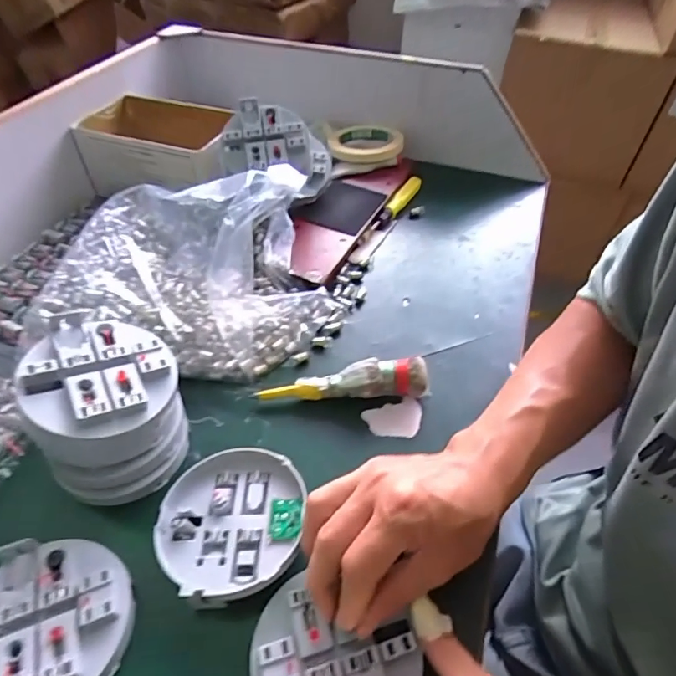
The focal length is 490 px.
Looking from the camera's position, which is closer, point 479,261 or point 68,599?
point 68,599

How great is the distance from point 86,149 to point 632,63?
155.0cm

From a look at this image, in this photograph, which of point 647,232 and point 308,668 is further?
point 647,232

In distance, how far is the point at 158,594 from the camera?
0.356 m

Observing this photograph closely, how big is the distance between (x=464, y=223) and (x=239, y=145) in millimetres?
302

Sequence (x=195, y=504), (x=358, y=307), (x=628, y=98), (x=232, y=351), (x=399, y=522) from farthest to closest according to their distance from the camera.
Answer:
(x=628, y=98)
(x=358, y=307)
(x=232, y=351)
(x=195, y=504)
(x=399, y=522)

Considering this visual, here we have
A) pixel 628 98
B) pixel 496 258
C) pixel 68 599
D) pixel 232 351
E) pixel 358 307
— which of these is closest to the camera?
pixel 68 599

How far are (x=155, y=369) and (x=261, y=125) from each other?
13.20 inches

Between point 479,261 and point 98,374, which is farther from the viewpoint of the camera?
point 479,261

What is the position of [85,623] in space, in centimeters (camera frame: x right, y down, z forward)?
(-15.5, 17.6, 30.1)

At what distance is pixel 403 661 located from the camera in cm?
29.4

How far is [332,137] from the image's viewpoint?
709 mm

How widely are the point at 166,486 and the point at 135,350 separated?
0.365ft

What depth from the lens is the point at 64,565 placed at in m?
0.328

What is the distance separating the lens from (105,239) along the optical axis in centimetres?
51.8

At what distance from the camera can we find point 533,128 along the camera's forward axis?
154.8cm

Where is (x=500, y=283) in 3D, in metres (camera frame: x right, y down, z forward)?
(0.191, -0.064, 0.572)

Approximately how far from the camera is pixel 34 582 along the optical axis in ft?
1.046

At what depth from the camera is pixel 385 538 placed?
28.0 cm

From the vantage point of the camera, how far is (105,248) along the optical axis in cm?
51.4

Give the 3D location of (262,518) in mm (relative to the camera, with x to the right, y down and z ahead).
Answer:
(-55, 130, 353)

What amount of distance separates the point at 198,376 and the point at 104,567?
0.175 meters

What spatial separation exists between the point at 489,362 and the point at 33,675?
417 millimetres
